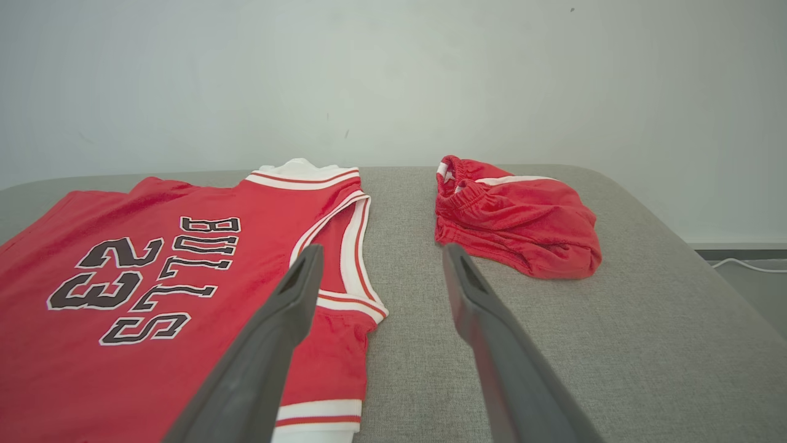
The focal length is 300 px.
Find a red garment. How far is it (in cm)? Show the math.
Location: (518, 219)
Edge pixels: (436, 203), (598, 240)
Span in the image = √((598 − 436)² + (240 − 203)²) = 166 px
Physical span ≈ 15.0 cm
Depth = focal length × physical span ÷ span in the image = 300 × 15.0 ÷ 166 = 27.1 cm
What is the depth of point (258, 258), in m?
0.282
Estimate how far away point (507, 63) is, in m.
0.504
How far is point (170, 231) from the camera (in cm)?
30.7
